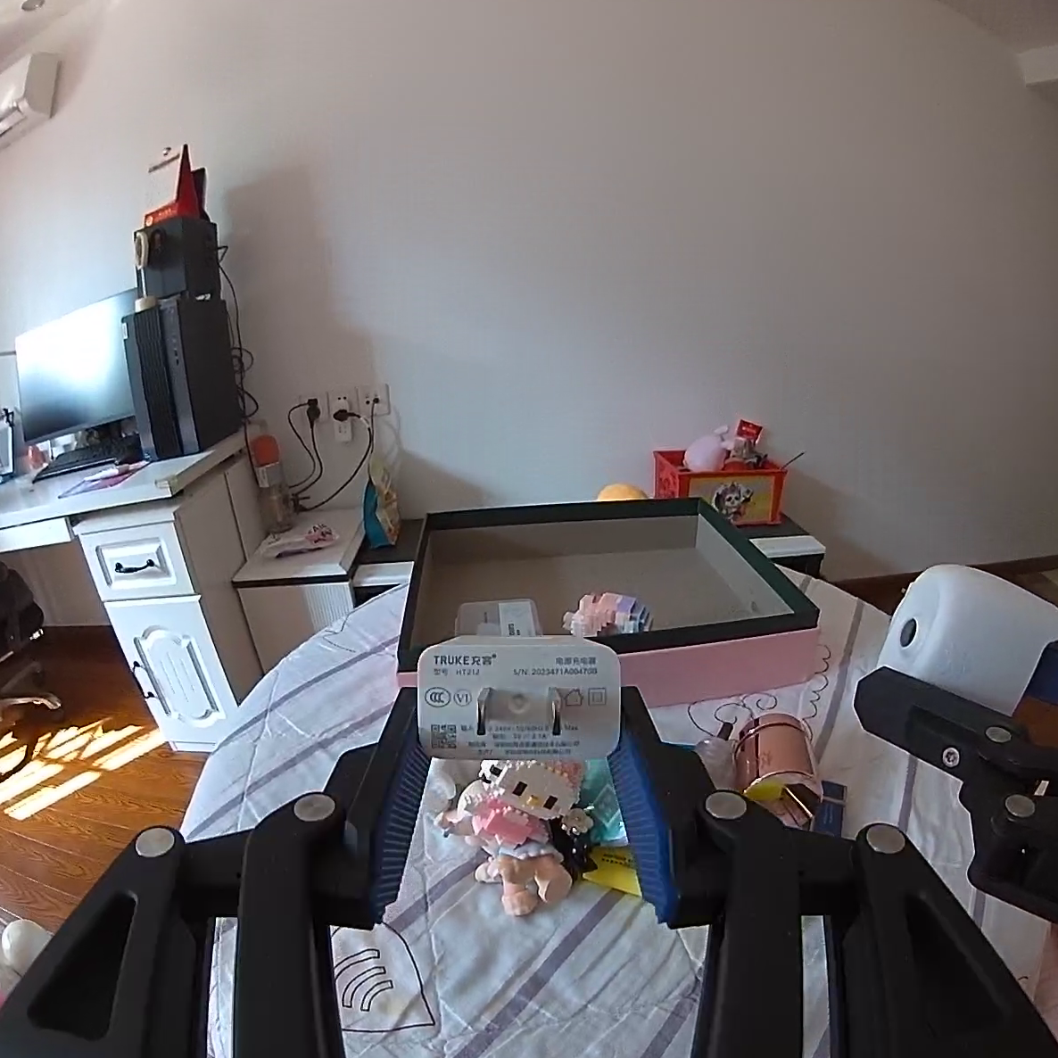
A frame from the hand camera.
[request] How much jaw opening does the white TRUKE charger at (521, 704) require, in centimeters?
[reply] 2.5 centimeters
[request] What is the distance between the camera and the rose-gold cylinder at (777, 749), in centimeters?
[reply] 24.9 centimeters
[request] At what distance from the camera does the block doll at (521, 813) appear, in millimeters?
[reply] 212 millimeters
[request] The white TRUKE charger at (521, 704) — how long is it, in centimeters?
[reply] 4.1 centimeters
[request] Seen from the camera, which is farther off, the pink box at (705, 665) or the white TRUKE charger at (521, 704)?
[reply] The pink box
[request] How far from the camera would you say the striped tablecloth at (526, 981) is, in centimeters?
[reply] 18.1 centimeters
